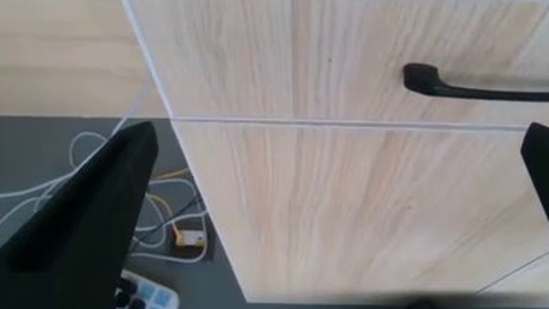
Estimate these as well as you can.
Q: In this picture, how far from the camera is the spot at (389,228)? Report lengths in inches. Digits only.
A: 21.4
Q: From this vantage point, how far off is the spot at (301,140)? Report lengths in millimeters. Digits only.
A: 371
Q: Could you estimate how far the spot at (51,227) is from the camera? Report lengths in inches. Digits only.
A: 3.6
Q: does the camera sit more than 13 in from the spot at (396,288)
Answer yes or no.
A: Yes
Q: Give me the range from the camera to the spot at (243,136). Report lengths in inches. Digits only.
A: 14.5
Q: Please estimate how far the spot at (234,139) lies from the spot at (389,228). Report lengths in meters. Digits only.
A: 0.256
